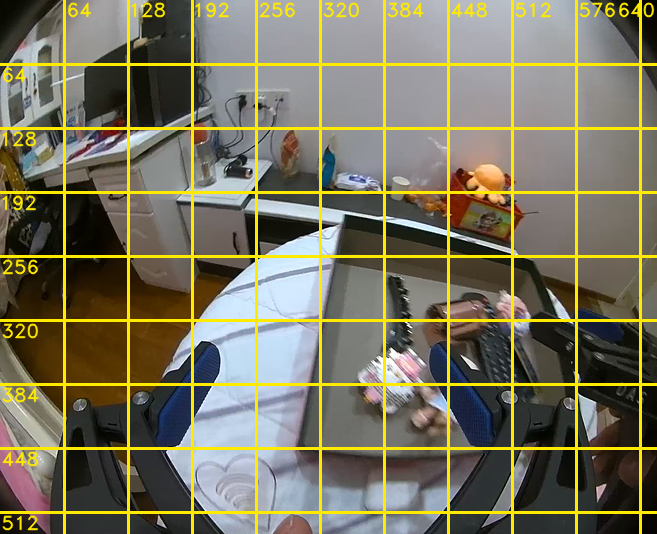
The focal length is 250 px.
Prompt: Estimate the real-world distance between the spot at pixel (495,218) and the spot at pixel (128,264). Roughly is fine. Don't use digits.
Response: one hundred ninety-one centimetres

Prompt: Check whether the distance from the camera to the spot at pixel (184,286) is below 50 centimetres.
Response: no

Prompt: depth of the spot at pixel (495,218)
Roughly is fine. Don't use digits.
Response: eighty-seven centimetres

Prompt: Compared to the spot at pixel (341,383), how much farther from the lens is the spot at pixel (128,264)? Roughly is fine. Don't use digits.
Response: ninety-seven centimetres

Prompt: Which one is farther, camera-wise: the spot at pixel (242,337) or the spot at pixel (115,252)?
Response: the spot at pixel (115,252)

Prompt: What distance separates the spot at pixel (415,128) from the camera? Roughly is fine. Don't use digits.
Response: eighty-nine centimetres

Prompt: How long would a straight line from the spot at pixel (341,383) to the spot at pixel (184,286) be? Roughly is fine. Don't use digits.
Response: one hundred nine centimetres

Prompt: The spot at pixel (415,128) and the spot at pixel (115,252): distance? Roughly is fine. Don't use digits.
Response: one hundred eighty-one centimetres

